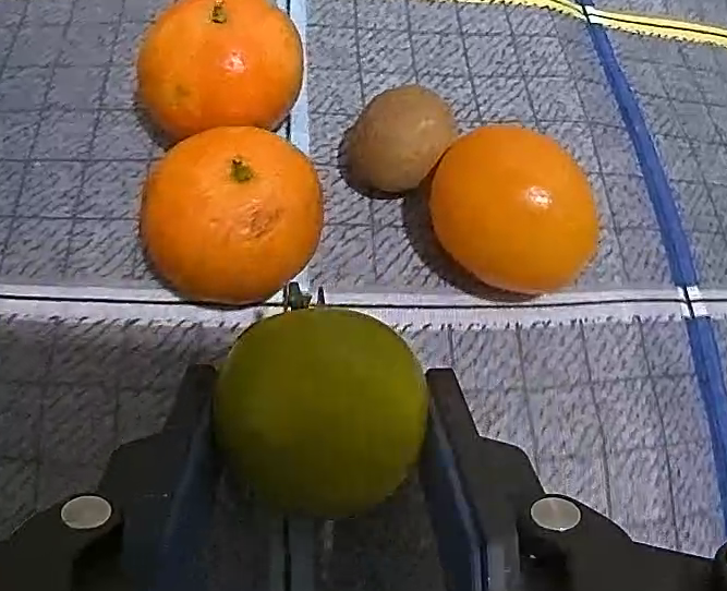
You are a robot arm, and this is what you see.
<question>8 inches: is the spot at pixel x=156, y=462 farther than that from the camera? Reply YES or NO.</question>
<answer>NO.</answer>
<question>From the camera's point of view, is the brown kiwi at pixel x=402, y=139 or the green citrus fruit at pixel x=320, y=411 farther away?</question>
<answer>The brown kiwi.</answer>
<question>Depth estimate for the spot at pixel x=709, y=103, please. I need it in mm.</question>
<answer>199 millimeters.</answer>
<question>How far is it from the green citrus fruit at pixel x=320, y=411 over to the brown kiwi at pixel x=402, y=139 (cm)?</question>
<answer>7.3 centimeters.</answer>
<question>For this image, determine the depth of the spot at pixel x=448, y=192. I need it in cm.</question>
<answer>13.9 centimeters.</answer>
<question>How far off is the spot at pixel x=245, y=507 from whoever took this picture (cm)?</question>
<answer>12.7 centimeters.</answer>
